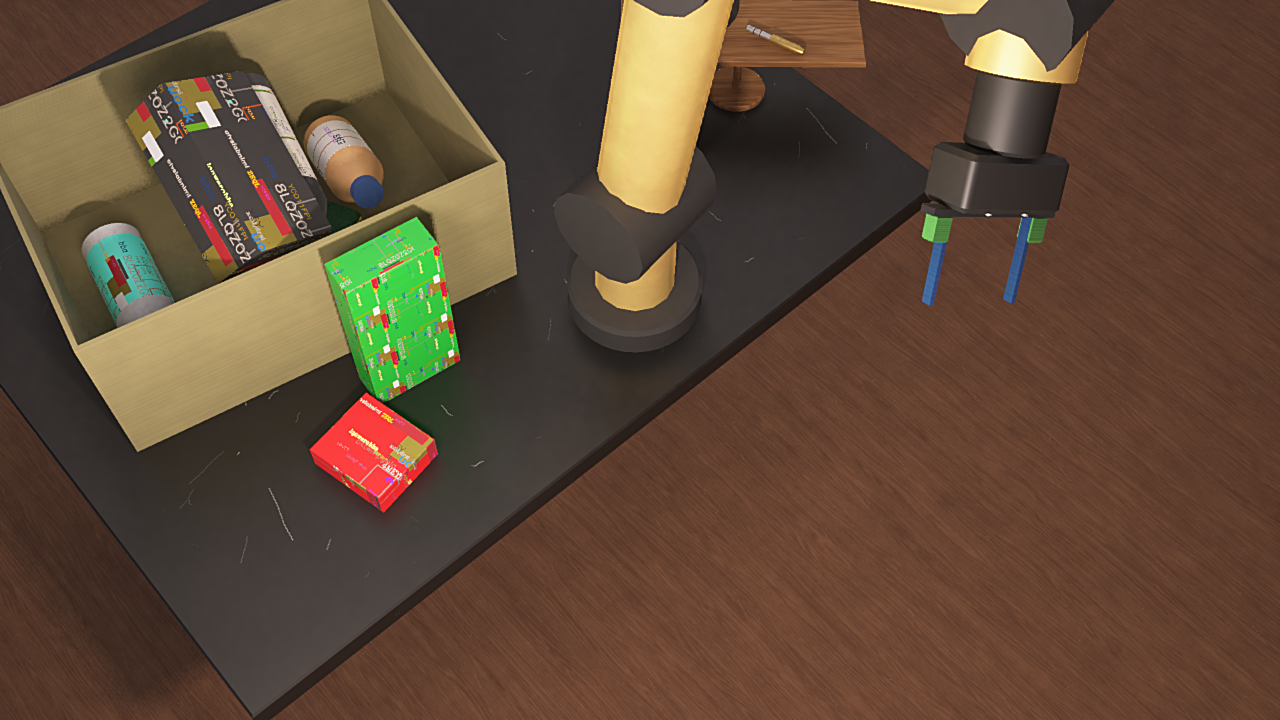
Taking 1.9 meters as the threshold, is the surface at (135,324) beyond it from the camera?
A. No
B. Yes

A

How much distance lies between the box at (395,309) and the plug at (777,40), point to point?
A. 0.52 meters
B. 0.27 meters

A

Need to know the nearer one: the plug at (777,40) or the box at (395,309).
A. the plug
B. the box

B

Checking: how far is the surface at (393,444) from the surface at (553,228)?
A. 0.31 meters
B. 0.17 meters
C. 0.05 meters
D. 0.09 meters

A

What distance separates the surface at (327,228) from the surface at (315,246)?
A. 0.22 meters
B. 0.07 meters
C. 0.15 meters
D. 0.11 meters

B

Is the surface at (393,444) more in the foreground than the surface at (1123,254)?
A. No
B. Yes

B

distance camera the surface at (553,228)
A. 1.38 meters
B. 2.42 meters

A

Does the surface at (315,246) appear deeper in the image than the surface at (1211,61)?
A. Yes
B. No

B

